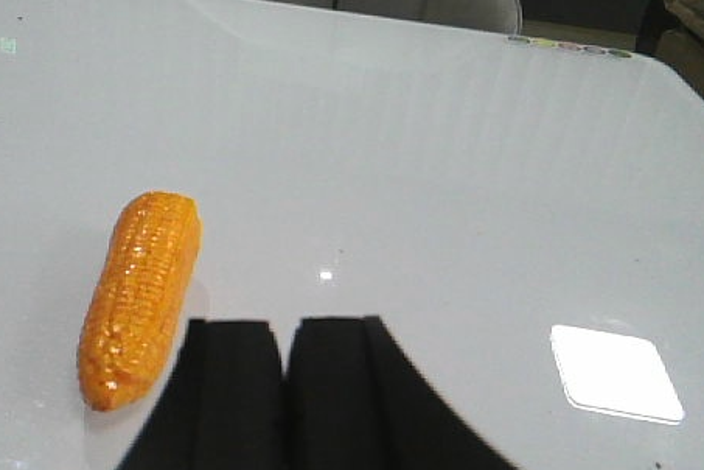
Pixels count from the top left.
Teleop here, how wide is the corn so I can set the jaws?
38 mm.

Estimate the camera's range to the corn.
320 mm.

